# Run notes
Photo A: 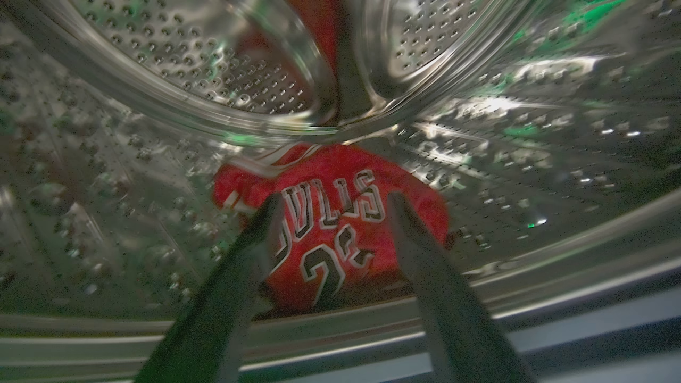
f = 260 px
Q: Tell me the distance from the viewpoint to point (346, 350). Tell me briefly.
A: 6.5 inches or so.
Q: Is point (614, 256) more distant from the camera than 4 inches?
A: Yes.
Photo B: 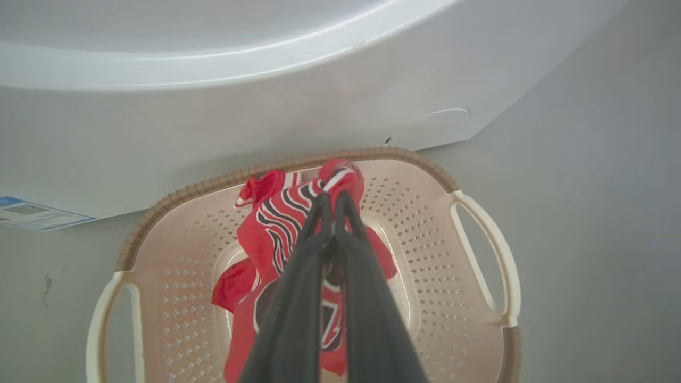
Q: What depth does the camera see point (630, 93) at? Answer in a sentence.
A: Its depth is about 20.8 inches.
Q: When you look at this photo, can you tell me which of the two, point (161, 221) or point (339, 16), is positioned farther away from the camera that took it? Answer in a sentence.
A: Point (161, 221) is further away.
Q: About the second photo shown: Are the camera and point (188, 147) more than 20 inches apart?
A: No.
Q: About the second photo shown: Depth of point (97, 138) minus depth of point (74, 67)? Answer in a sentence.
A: Point (97, 138) is 1.8 inches farther back.
